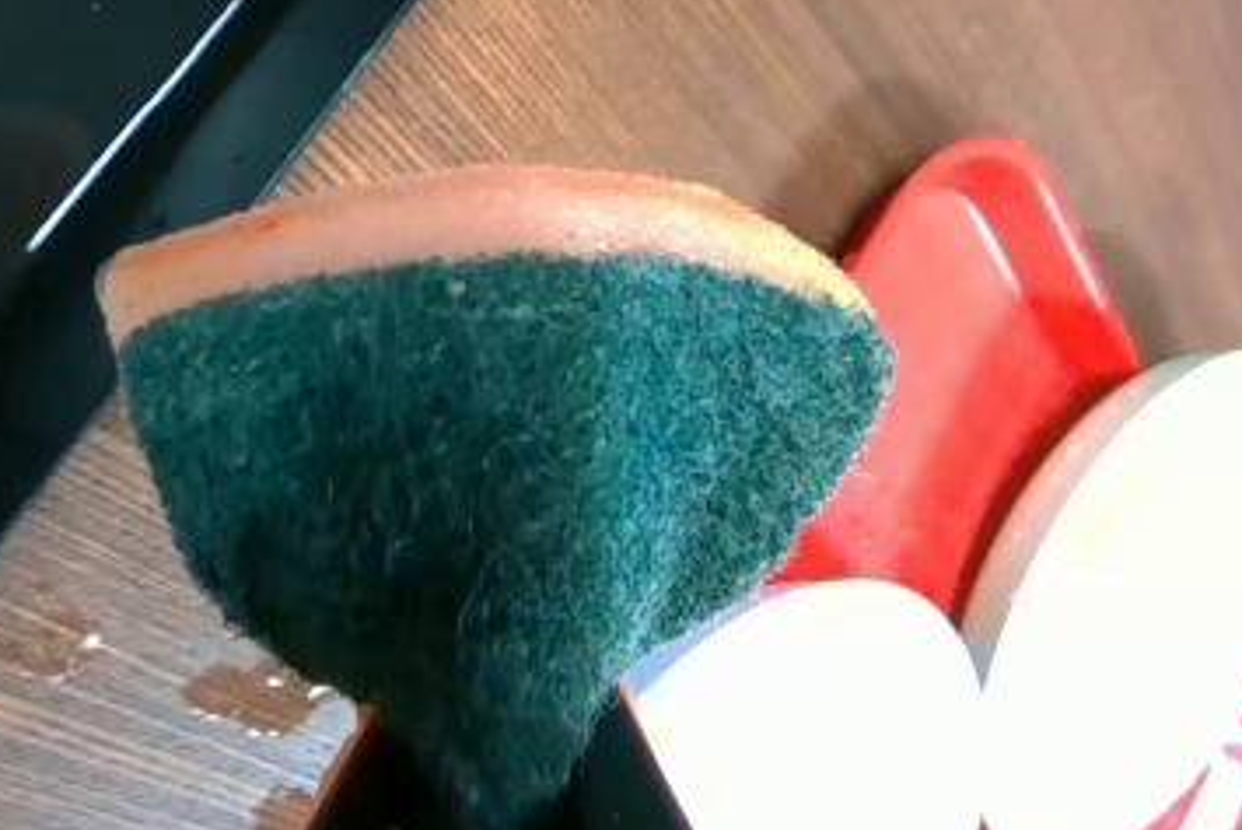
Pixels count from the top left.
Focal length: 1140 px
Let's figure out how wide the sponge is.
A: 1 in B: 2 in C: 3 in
B
